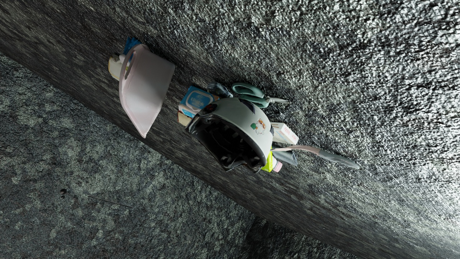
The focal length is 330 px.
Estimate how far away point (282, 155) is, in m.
1.214
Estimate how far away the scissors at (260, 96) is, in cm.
85.4
